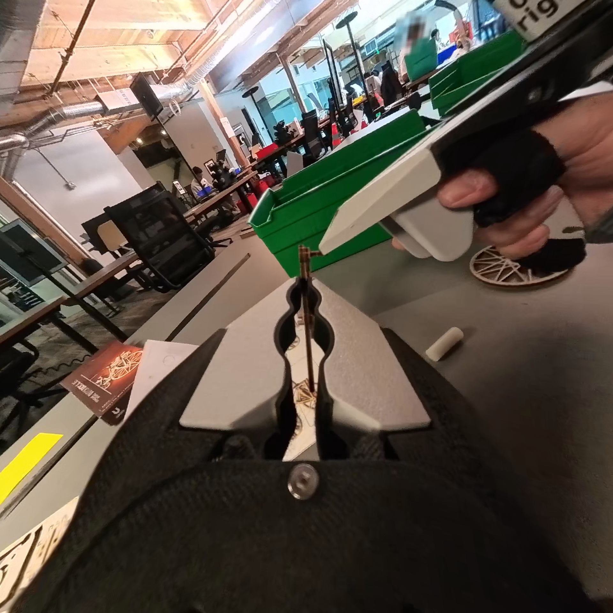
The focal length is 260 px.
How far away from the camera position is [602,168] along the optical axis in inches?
4.46

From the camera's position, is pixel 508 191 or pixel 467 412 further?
pixel 508 191

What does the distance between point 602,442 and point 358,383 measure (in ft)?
0.417

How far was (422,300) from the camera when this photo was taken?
0.750 feet

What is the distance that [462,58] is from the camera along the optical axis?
2.649 ft

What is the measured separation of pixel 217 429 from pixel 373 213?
0.362 feet

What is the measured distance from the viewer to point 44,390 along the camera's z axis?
6.835 feet

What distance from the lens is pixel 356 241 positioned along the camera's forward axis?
0.338 m

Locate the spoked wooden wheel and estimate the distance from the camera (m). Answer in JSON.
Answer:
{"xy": [510, 270], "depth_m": 0.207}

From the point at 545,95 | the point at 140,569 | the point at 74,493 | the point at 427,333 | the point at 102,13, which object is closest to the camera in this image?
the point at 140,569

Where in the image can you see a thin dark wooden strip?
(308, 331)

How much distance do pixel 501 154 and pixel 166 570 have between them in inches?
6.32

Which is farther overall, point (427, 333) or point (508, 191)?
point (427, 333)

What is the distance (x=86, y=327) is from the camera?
4.009 m

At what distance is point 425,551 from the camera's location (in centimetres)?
4.2

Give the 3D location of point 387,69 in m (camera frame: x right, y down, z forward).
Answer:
(1.009, -2.964, 3.220)

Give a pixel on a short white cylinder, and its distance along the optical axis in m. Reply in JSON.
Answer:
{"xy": [444, 343], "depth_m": 0.177}

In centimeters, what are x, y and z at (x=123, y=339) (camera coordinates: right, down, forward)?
(-153.1, 27.9, 214.7)

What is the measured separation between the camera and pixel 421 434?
0.062 meters

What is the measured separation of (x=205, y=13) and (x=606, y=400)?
729.2cm

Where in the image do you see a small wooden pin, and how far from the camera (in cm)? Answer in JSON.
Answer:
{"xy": [315, 253], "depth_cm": 14.1}
